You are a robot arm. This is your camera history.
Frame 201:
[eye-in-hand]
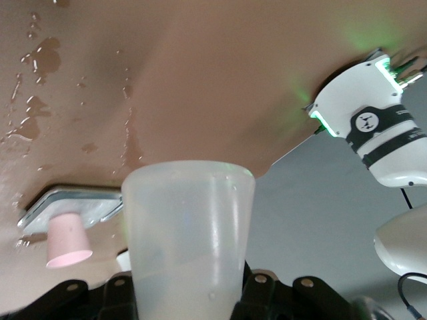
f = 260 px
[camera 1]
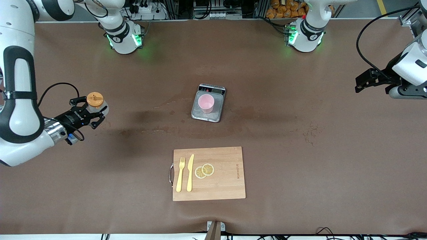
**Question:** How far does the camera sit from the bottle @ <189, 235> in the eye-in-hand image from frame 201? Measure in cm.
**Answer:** 11.0 centimeters

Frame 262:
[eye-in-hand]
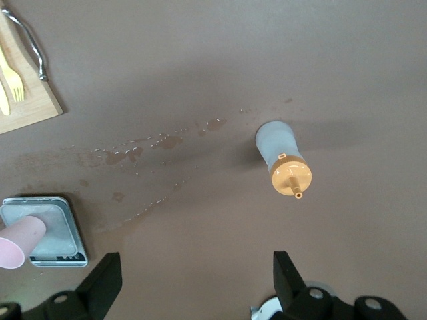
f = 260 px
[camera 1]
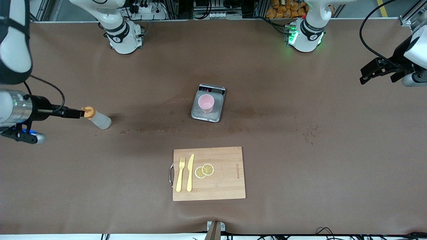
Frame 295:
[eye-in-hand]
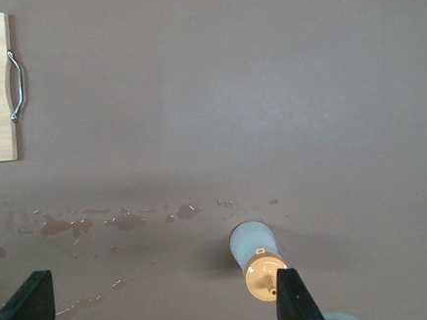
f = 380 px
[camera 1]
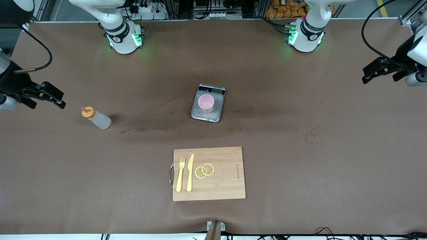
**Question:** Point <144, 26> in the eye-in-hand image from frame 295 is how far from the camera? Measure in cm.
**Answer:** 59.7 centimeters

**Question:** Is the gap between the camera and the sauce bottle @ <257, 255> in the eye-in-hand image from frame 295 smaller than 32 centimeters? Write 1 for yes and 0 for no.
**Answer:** 0

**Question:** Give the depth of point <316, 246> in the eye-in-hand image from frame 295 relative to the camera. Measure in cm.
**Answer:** 61.9 centimeters

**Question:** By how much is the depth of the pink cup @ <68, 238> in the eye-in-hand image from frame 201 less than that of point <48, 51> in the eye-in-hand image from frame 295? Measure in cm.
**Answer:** 12.5 centimeters

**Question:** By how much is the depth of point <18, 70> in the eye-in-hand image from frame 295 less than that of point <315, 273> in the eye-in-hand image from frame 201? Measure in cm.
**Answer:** 80.0 centimeters

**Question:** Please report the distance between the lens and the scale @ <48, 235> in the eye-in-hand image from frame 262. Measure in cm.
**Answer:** 57.2 centimeters

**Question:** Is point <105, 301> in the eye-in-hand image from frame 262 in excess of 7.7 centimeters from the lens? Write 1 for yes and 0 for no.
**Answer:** 1

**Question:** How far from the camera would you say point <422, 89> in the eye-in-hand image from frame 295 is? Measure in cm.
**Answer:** 61.1 centimeters

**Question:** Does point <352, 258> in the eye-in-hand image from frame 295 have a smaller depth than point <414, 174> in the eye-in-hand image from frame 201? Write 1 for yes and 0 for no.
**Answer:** 0

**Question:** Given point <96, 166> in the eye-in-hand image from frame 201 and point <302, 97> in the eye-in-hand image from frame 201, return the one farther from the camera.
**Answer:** point <302, 97> in the eye-in-hand image from frame 201

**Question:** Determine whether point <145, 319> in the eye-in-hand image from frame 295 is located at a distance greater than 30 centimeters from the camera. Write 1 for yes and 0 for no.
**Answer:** 1

